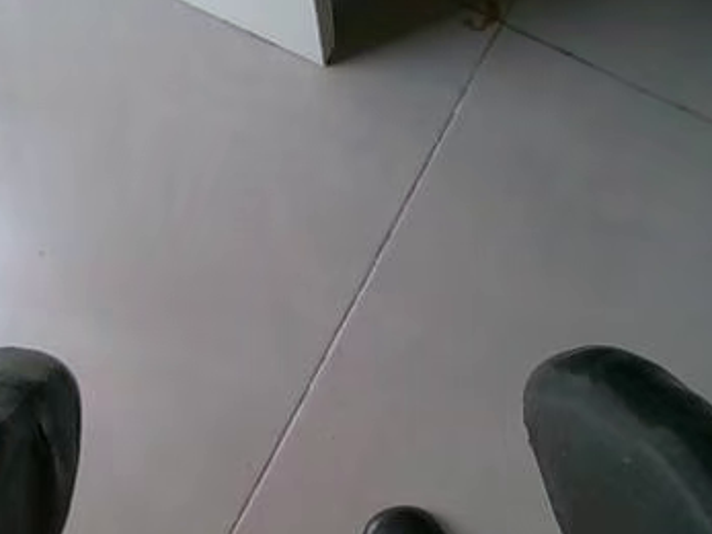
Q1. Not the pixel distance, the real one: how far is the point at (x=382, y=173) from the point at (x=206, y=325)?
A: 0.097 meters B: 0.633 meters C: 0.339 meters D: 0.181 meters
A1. D

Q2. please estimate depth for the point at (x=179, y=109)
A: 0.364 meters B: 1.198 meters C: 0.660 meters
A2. C

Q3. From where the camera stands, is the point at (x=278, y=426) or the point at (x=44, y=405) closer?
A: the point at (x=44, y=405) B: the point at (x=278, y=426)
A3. A

